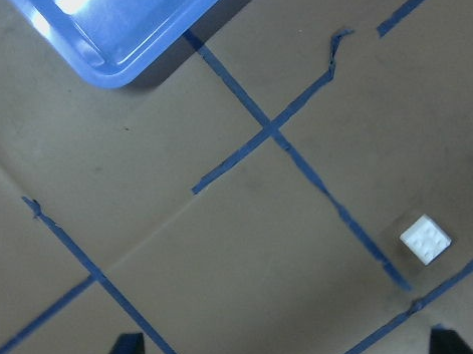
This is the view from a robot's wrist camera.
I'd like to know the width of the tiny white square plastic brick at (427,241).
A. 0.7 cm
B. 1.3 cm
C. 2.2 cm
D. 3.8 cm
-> D
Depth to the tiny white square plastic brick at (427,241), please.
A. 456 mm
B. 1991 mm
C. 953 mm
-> A
